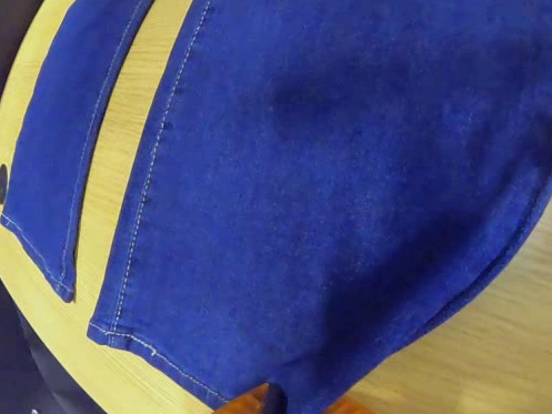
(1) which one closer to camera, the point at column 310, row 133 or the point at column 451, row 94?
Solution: The point at column 451, row 94
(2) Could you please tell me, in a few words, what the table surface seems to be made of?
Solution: Light-coloured wood
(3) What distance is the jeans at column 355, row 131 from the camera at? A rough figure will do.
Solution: Approx. 5 in
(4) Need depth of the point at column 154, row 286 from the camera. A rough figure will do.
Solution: Approx. 6 in
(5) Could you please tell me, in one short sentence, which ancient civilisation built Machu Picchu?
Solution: Machu Picchu was built by the Inca civilisation.
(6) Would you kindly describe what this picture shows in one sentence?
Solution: Blue denim clothing with pale stitching, which looks like a pair of jeans, lies on a light wooden table, with orange gripper tips at the bottom edge.
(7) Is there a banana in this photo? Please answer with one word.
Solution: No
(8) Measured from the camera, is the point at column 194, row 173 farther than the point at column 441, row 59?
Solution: Yes
